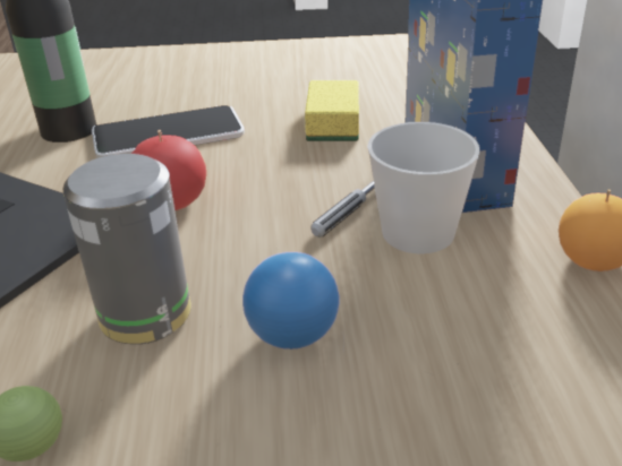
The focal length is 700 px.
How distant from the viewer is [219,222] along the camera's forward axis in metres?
0.63

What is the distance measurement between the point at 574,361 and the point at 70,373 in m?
0.34

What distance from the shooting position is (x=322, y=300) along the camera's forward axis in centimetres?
46.5

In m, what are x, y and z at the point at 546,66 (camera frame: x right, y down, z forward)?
(0.906, -0.643, 2.642)

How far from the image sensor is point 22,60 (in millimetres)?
727

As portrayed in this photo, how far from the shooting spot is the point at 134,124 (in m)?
0.78

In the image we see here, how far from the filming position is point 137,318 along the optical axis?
49.1 centimetres

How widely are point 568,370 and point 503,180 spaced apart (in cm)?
20.4

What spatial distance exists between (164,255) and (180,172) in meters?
0.15

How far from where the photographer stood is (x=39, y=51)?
2.339ft

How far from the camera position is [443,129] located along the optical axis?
59.0cm

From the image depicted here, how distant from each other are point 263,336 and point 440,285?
0.15 metres

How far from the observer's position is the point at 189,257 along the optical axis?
1.943ft

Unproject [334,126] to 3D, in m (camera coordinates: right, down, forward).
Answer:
(0.025, -0.113, 0.742)

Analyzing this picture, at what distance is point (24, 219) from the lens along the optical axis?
2.055 feet

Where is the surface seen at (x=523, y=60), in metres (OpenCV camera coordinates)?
(0.171, -0.139, 0.553)
